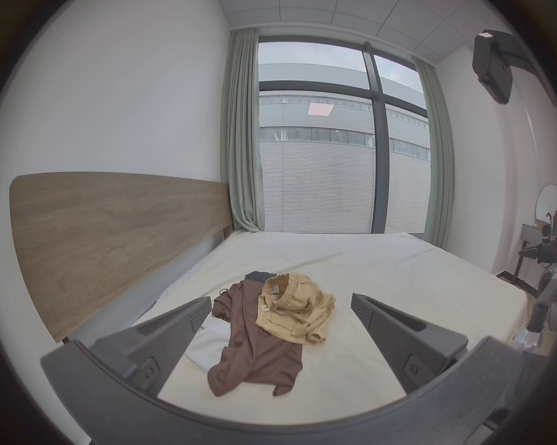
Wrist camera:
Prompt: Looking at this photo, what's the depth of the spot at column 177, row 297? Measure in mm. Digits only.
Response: 484

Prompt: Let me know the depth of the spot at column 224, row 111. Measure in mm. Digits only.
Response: 1208

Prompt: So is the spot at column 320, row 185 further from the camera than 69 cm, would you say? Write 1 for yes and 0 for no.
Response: 1

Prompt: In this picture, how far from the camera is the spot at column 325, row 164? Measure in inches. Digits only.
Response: 57.2

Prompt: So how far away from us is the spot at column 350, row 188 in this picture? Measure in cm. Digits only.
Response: 150.6

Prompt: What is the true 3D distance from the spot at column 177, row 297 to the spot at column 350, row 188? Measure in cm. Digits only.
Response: 168.7

